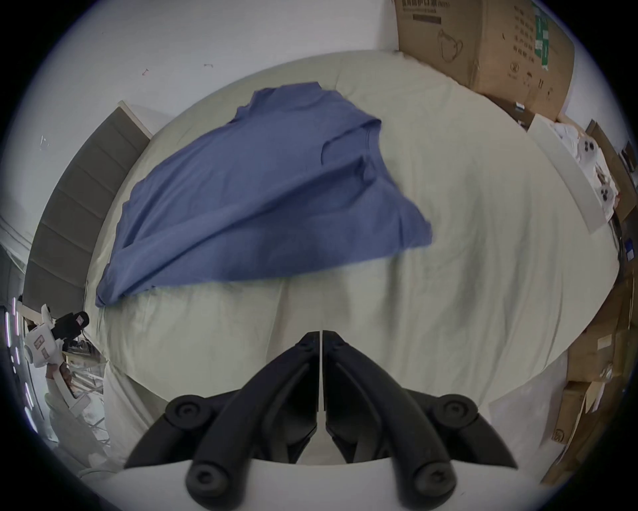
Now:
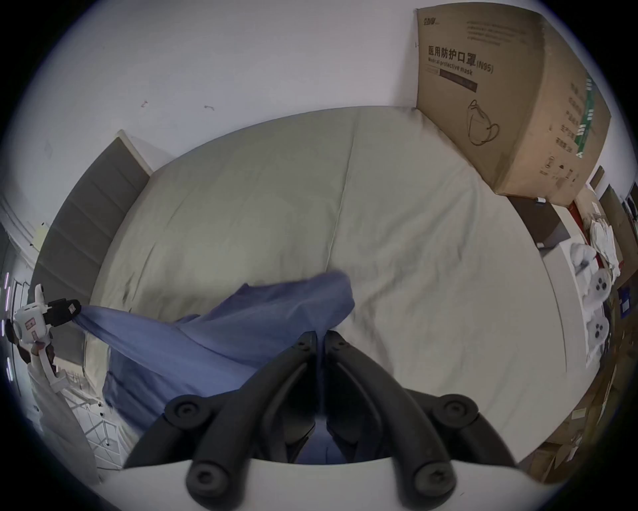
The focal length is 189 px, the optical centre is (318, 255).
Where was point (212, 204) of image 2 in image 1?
[219, 117]
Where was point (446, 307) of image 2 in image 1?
[443, 130]
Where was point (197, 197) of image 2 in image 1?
[204, 121]
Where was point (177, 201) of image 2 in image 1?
[183, 132]
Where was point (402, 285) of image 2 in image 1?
[398, 116]
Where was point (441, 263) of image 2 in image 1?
[428, 109]
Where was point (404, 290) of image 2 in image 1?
[401, 119]
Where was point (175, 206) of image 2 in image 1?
[181, 135]
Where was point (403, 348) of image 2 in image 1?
[413, 148]
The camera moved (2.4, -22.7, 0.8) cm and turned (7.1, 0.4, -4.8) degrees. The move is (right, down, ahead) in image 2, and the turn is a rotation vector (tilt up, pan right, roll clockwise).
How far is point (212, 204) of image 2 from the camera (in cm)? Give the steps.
Same point in image 1: (219, 117)
Lens distortion: too large to triangulate
Depth by eye: about 42.5 cm
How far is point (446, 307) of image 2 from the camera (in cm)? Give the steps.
Same point in image 1: (443, 130)
Lens distortion: too large to triangulate
Depth by eye: about 22.6 cm
